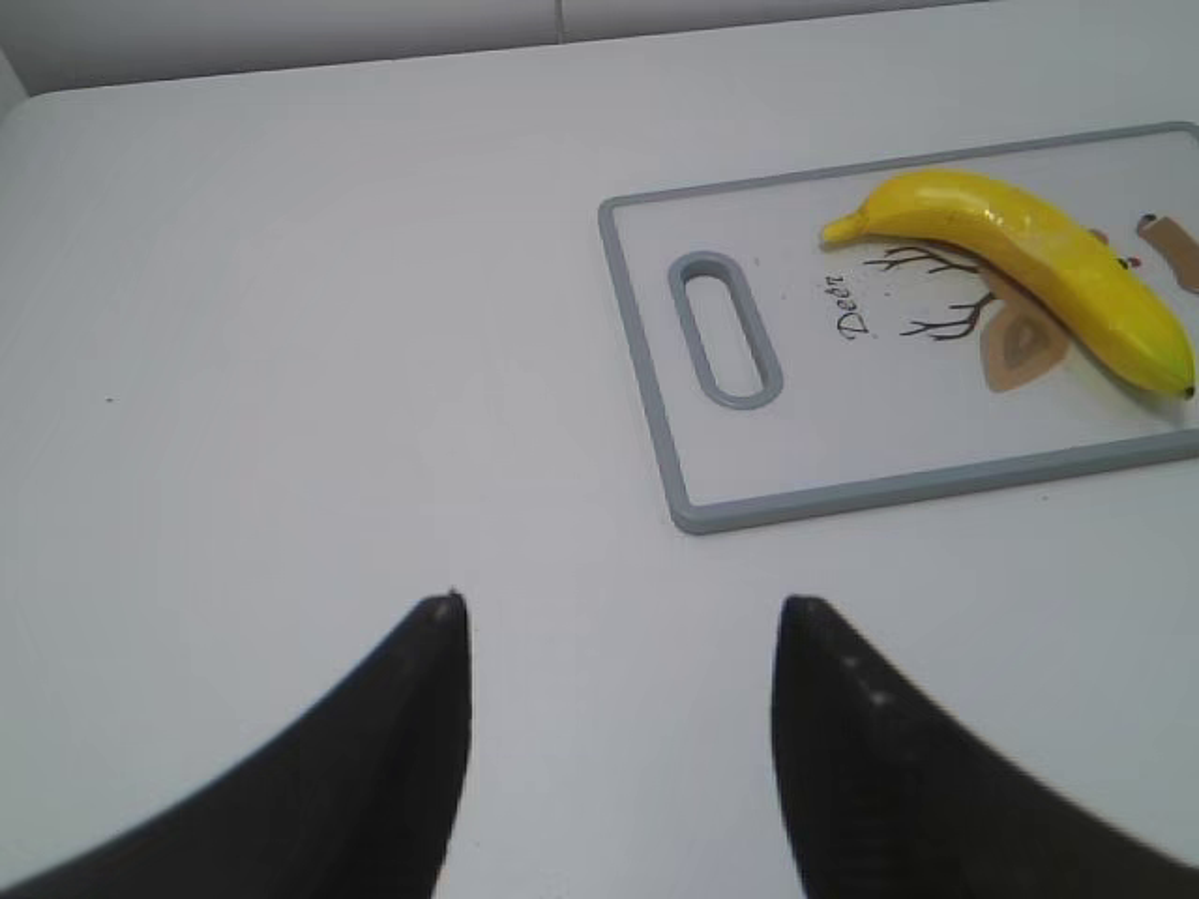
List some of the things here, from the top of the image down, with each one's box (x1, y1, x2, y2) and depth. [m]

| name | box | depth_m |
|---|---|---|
| white cutting board | [600, 124, 1199, 532] | 0.428 |
| yellow banana | [821, 170, 1195, 399] | 0.421 |

